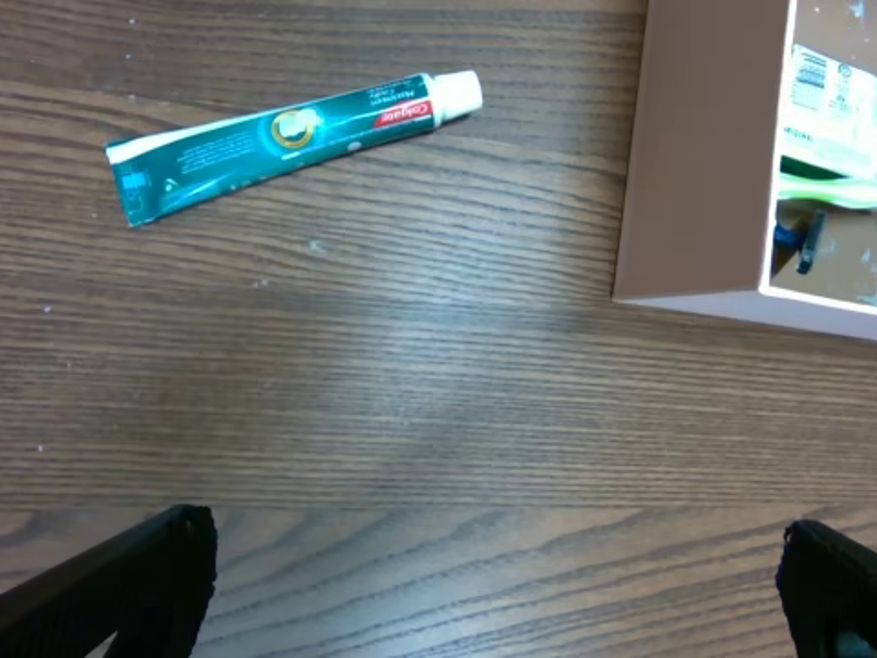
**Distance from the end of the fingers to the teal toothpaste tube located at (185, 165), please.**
Roughly 7.8 in.

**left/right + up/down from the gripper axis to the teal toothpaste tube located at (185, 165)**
Left: 4.6 in, then up: 1.2 in.

